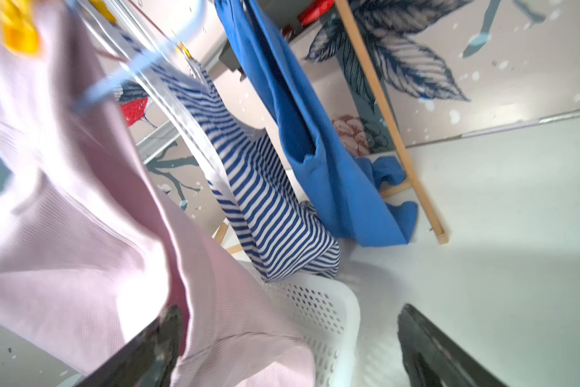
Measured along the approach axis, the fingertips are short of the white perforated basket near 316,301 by 0.138 meters.
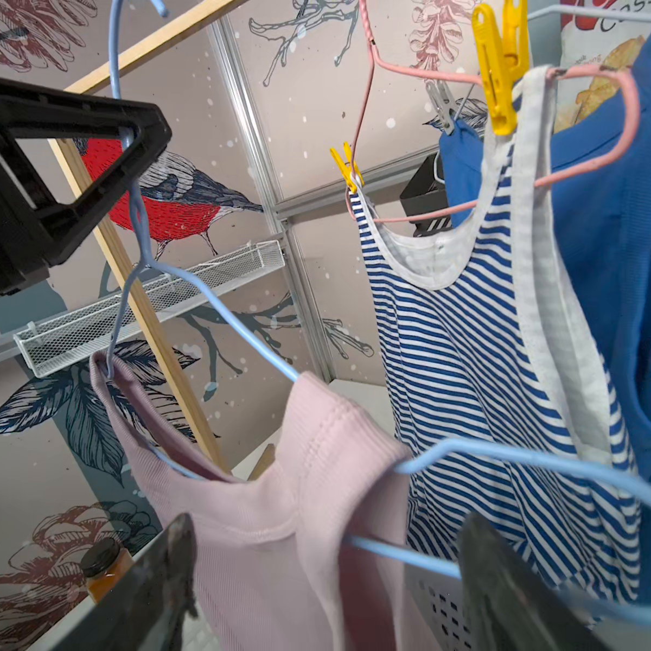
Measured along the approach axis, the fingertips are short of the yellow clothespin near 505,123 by 0.154 meters.
